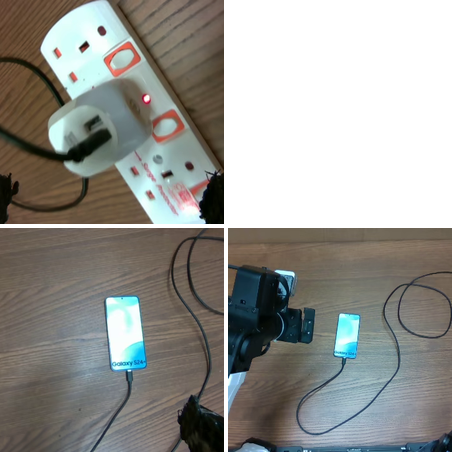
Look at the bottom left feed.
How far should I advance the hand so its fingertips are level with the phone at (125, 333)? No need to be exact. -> Something like 32 cm.
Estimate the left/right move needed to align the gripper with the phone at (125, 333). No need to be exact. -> Around 7 cm to the right.
